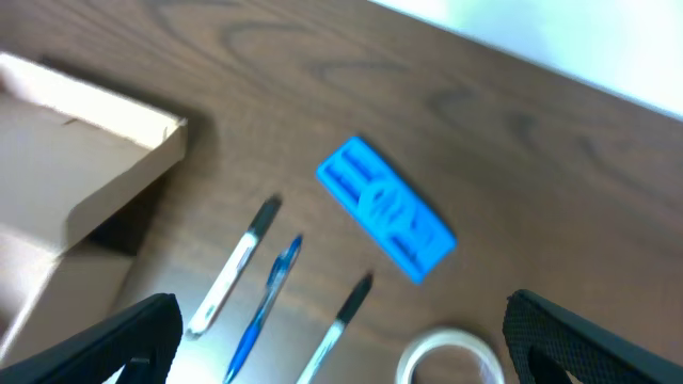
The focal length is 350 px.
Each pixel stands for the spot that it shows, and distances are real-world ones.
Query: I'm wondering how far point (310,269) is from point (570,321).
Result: roughly 10.8 inches
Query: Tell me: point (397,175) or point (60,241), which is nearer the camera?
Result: point (60,241)
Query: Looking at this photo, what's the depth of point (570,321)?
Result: roughly 2.9 inches
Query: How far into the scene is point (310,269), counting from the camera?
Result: roughly 13.1 inches
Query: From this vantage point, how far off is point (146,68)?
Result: roughly 14.3 inches
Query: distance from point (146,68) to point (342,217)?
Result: roughly 10.2 inches
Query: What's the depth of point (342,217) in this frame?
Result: roughly 13.5 inches
